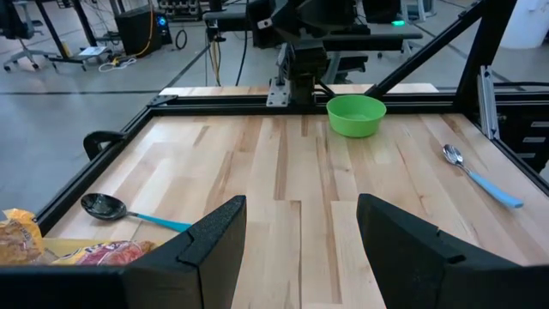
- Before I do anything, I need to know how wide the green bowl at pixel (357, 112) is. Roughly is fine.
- 11 centimetres.
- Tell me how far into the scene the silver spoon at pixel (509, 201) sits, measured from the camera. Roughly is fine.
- 38 centimetres.
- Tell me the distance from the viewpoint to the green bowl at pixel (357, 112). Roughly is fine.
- 61 centimetres.
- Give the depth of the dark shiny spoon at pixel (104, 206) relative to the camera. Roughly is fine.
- 40 centimetres.
